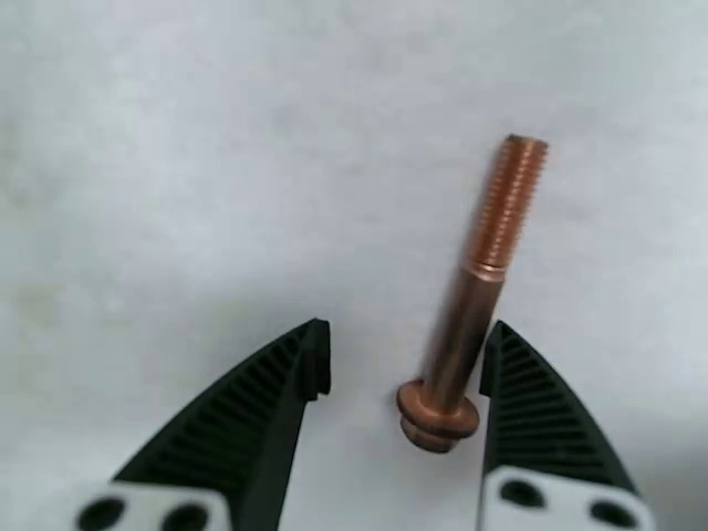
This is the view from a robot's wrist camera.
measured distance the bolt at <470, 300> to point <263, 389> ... 5.5 centimetres
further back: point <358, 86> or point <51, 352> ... Point <51, 352>
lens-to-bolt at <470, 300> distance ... 12.5 centimetres
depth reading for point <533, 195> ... 11.8 centimetres
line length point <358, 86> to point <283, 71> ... 1.6 centimetres
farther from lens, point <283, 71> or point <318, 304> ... Point <318, 304>
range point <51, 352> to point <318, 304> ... 7.7 centimetres
